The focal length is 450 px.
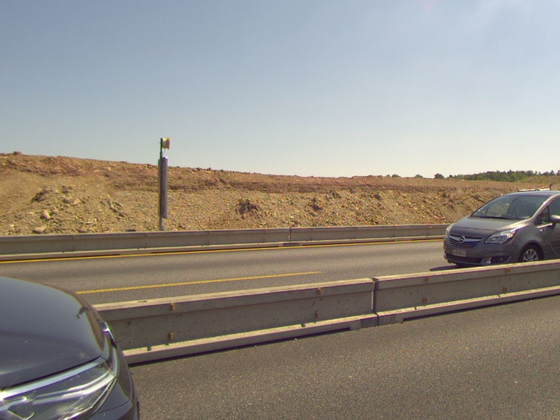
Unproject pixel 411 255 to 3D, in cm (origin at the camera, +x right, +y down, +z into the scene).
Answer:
(307, 102, 1020)

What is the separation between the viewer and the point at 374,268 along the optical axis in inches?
336

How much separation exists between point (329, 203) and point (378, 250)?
30.9ft

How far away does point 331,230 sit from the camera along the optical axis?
13.2 m

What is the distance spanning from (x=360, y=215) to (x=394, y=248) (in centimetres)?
876

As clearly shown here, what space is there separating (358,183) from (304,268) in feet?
132

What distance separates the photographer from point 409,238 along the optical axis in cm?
1357

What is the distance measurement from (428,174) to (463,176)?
454 cm

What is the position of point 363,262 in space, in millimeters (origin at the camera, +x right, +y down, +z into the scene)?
(1752, 1041, 9203)

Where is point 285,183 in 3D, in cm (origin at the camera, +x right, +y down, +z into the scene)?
(61, -251, 4388)

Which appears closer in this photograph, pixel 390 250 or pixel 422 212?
pixel 390 250

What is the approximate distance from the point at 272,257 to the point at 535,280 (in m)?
5.23

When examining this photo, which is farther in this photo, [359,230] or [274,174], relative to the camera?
[274,174]

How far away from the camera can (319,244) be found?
12.3m

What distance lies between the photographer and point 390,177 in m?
50.7

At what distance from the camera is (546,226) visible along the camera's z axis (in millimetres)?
8095

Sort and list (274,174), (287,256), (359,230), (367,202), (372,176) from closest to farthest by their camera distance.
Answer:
(287,256)
(359,230)
(367,202)
(274,174)
(372,176)

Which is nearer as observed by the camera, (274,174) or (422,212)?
(422,212)

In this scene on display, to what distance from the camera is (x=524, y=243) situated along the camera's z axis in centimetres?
791

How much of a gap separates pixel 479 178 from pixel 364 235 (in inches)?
1987

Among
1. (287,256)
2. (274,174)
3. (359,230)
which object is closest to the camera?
(287,256)

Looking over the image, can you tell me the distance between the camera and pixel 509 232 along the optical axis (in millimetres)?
8064

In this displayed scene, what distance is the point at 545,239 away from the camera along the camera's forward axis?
26.1 ft
